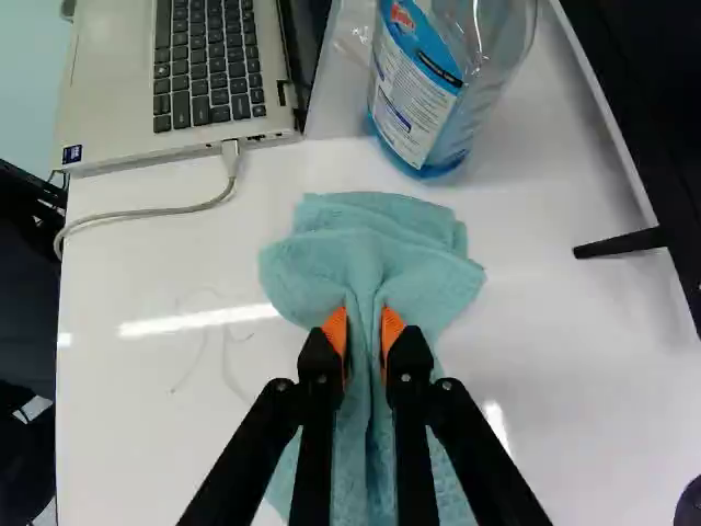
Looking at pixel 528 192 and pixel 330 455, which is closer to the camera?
pixel 330 455

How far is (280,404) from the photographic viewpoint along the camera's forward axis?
11.6 centimetres

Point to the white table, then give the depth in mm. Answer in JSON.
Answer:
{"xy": [153, 439], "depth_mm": 191}

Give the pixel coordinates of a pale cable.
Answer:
(148, 213)

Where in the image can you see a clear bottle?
(417,103)

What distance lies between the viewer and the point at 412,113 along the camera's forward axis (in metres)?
0.18

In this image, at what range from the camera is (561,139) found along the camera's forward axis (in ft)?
0.85

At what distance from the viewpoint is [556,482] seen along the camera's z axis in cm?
19.1

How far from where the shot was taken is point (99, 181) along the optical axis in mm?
235

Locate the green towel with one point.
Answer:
(368, 258)

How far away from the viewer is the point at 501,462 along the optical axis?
0.295 feet

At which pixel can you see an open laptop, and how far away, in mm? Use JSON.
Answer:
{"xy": [115, 103], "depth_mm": 238}

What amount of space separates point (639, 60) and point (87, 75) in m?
0.49

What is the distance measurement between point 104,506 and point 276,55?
40.7 cm

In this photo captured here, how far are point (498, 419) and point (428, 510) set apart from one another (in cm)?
15.5

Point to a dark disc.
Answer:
(690,506)

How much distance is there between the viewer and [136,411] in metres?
0.20

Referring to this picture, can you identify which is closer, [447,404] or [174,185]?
[447,404]

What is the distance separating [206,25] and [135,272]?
26.1 cm

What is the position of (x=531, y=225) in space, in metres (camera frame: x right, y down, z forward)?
(0.156, -0.044, 0.238)

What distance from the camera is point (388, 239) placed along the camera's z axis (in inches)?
7.69

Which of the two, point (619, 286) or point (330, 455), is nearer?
point (330, 455)

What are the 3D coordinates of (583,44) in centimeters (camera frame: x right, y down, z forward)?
(20.5, -21.1, 23.0)
